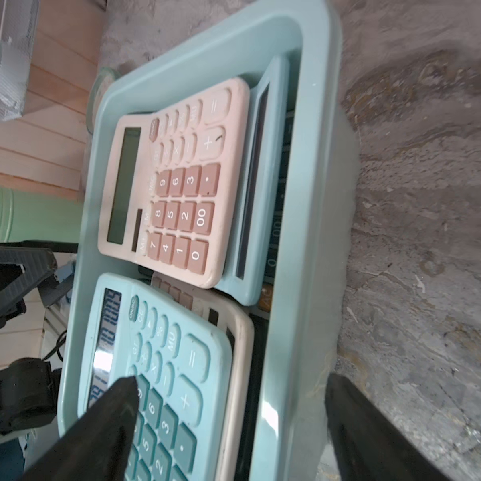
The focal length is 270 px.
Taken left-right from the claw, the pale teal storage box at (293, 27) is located 3 cm to the right.
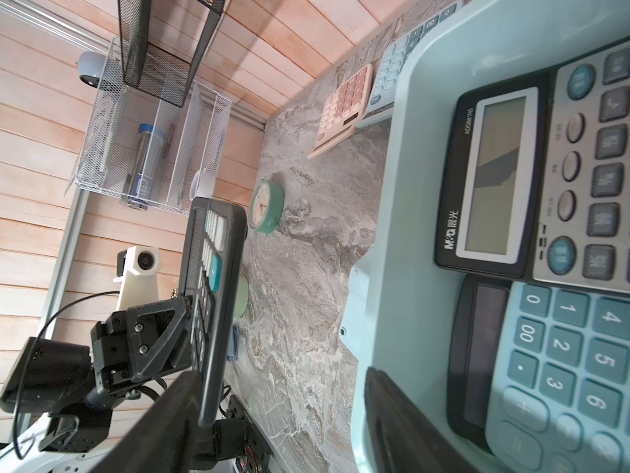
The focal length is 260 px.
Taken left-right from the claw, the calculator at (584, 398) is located 16 cm to the right.
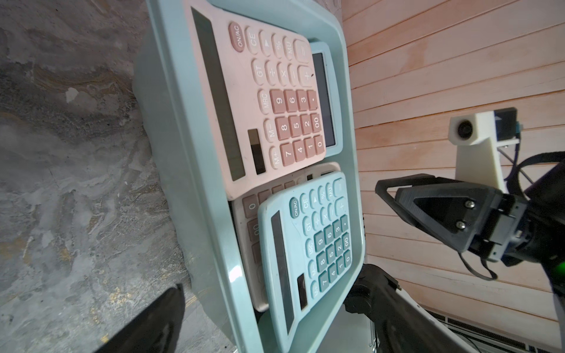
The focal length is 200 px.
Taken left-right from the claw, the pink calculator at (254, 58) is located 2 cm to the left.
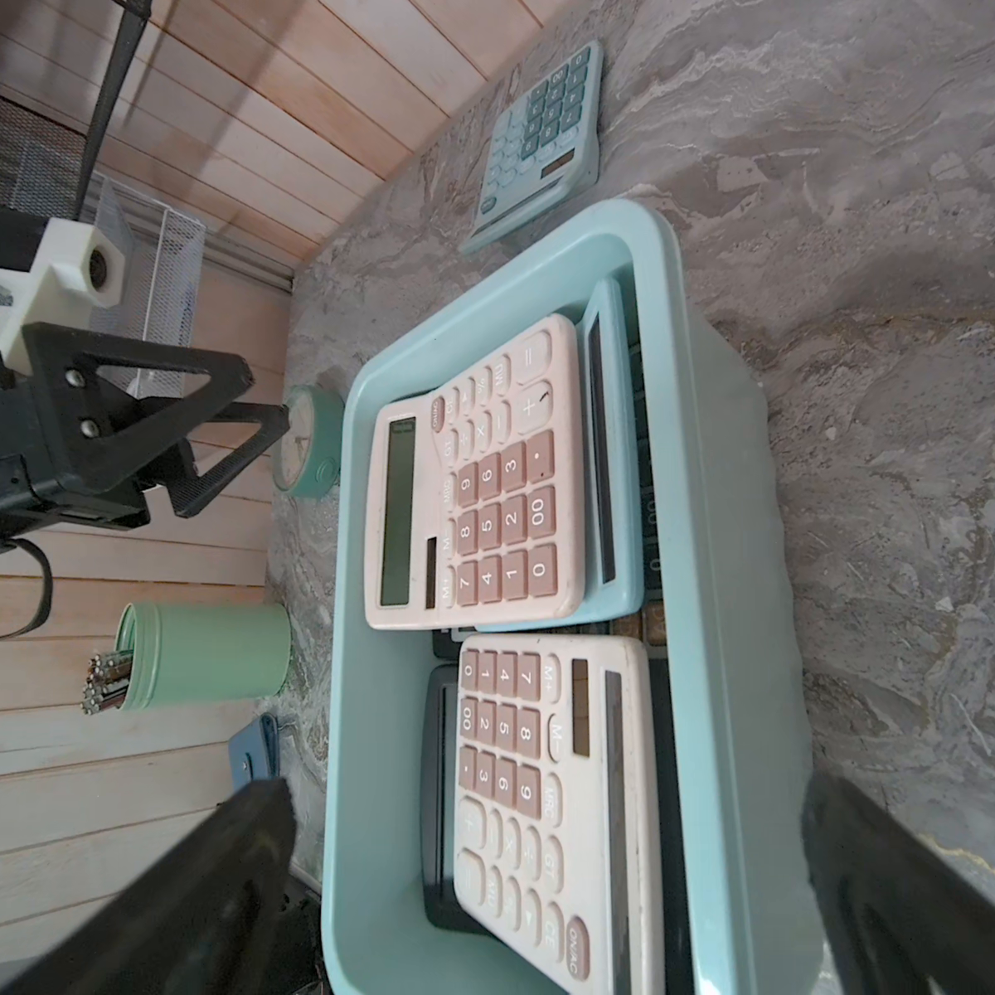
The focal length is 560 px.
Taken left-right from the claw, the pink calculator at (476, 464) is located 4 cm to the left.
